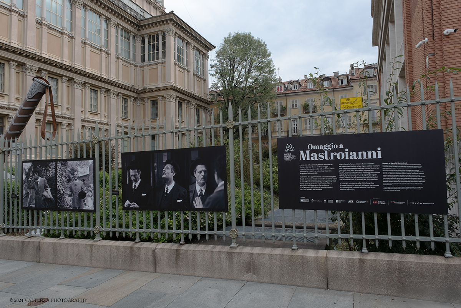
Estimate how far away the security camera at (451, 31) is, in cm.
742.2
